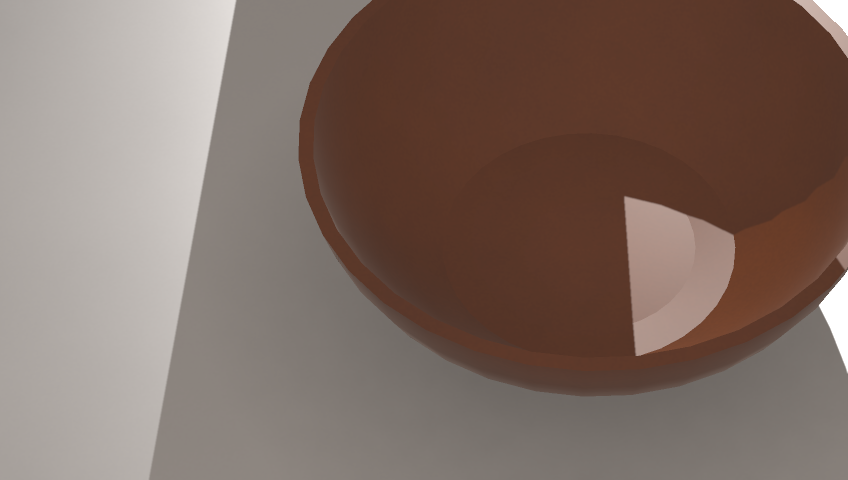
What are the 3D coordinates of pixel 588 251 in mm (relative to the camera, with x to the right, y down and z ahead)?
(35, 2, 424)

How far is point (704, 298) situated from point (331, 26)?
119 millimetres

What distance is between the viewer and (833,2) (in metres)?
0.473

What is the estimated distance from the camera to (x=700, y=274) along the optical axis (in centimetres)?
41.9

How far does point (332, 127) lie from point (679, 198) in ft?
0.259

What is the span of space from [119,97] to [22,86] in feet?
0.078

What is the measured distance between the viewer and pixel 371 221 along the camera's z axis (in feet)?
1.358

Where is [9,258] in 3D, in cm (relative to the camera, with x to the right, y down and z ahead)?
(-9.1, 0.4, 43.5)

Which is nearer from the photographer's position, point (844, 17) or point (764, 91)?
point (764, 91)

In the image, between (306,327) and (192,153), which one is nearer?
(306,327)

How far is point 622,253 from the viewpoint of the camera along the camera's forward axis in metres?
0.423

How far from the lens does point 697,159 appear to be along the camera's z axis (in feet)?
1.432

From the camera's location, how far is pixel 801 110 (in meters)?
0.420

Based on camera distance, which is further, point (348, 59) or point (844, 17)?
point (844, 17)

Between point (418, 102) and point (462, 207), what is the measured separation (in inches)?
0.98

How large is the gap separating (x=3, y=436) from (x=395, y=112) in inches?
4.23

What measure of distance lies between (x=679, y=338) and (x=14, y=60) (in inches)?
6.90

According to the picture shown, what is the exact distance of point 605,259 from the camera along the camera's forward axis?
0.422m

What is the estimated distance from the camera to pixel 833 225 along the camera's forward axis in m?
0.400

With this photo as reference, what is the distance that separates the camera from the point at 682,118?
0.439 meters

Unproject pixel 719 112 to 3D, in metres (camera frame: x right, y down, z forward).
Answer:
(0.065, -0.028, 0.435)
